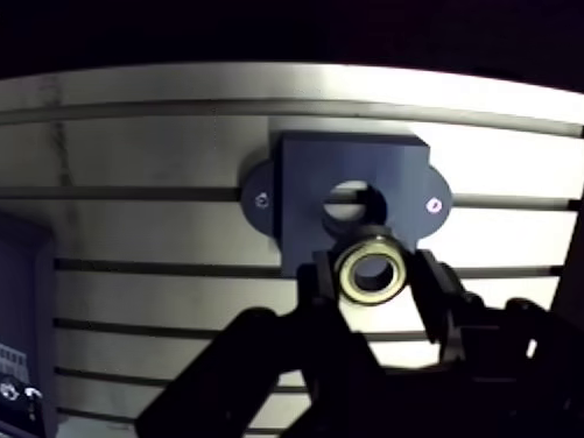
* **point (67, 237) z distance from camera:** 10 in
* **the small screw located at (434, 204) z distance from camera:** 10 in
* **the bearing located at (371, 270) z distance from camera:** 7 in
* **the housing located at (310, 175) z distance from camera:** 9 in
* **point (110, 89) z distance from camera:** 9 in
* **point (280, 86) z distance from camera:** 9 in
